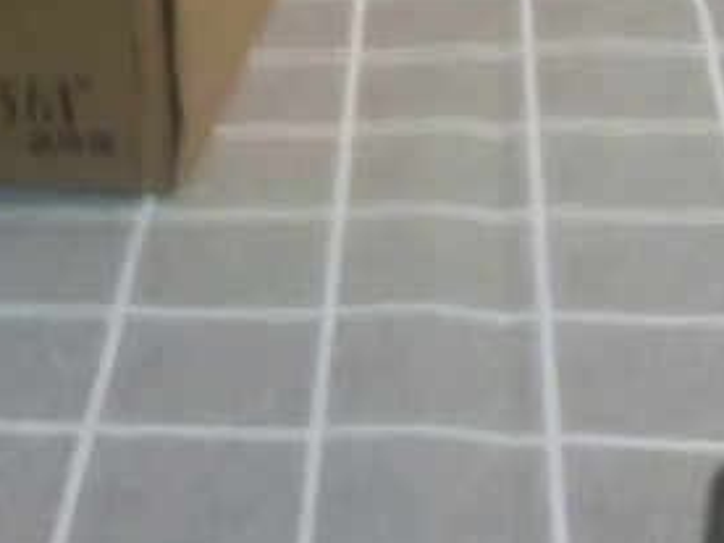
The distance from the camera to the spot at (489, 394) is 336 millimetres.
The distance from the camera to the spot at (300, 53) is 451 millimetres.
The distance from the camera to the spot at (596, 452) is 322 millimetres.
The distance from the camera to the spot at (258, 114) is 425 millimetres.
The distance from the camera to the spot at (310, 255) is 374 millimetres.
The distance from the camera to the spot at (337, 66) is 445 millimetres.
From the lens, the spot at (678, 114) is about 422 millimetres away.
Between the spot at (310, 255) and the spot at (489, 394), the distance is 62 millimetres.
